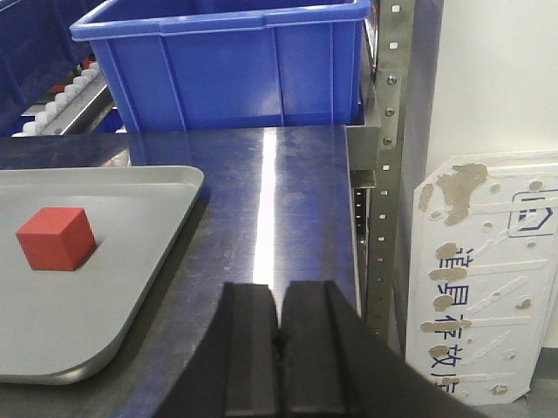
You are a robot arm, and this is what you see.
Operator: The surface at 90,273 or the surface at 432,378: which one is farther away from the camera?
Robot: surface at 432,378
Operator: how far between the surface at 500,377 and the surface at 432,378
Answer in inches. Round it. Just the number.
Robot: 6
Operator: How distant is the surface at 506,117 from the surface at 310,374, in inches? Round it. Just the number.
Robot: 31
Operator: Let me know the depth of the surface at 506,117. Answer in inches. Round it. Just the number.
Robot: 30
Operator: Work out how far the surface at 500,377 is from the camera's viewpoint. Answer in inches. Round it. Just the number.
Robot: 40
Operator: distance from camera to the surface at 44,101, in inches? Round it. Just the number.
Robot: 32
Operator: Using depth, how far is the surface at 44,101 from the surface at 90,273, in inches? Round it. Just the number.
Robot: 24
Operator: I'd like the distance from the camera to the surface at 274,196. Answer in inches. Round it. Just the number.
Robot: 16
